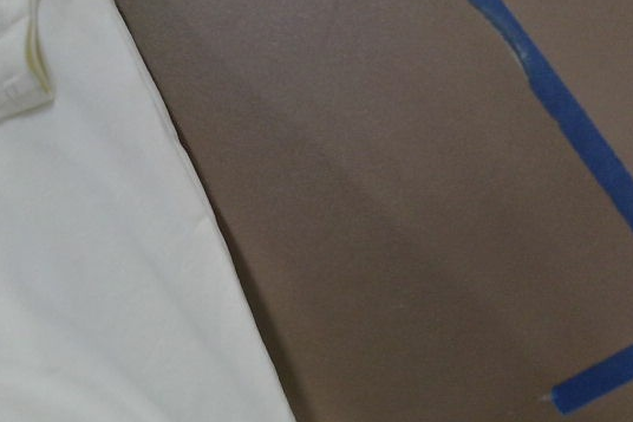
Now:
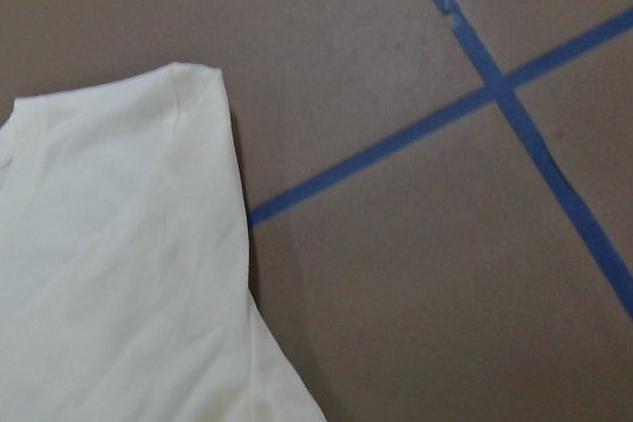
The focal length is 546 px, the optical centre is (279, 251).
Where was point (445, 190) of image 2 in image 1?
out of view
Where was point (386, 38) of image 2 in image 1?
out of view
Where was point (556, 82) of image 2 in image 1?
out of view
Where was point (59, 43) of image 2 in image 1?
out of view
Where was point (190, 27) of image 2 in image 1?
out of view
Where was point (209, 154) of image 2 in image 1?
out of view
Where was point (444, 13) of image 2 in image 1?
out of view
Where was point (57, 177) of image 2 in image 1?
out of view
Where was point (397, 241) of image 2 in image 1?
out of view
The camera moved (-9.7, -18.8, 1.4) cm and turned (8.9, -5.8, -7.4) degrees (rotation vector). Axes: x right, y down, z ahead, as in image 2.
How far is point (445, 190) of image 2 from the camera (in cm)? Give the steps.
Same point in image 1: out of view, so can't triangulate
Depth by eye ≈ 28.5 cm
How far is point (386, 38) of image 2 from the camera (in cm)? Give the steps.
Same point in image 1: out of view, so can't triangulate
Depth by eye ≈ 31.8 cm
